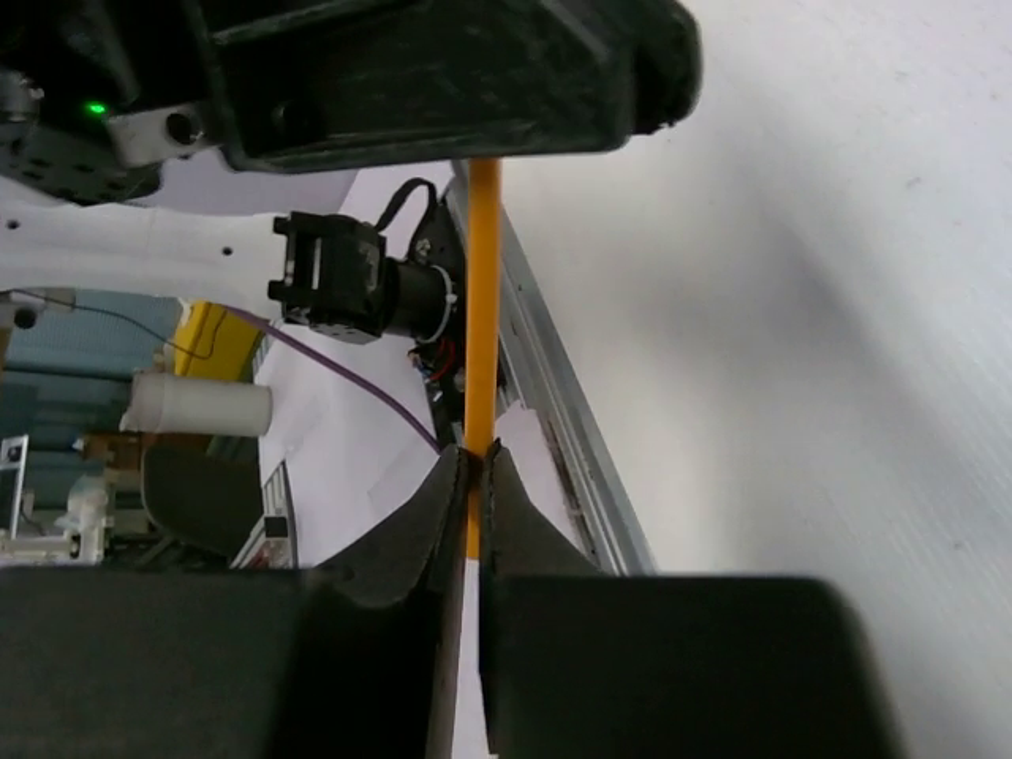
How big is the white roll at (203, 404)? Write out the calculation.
Physical size ~ 18.8 cm
Edges: (131, 402), (271, 407)
Apparent size = sqrt((271 - 131)**2 + (407 - 402)**2) = 140 px
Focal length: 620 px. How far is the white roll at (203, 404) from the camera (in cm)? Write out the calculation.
Depth = focal length * physical size / apparent size = 620 * 18.8 / 140 = 83.3 cm
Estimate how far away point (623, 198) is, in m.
0.387
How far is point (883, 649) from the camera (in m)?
0.242
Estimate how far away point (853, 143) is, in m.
0.273
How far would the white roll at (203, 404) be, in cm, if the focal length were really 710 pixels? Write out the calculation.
Depth = focal length * physical size / apparent size = 710 * 18.8 / 140 = 95.3 cm
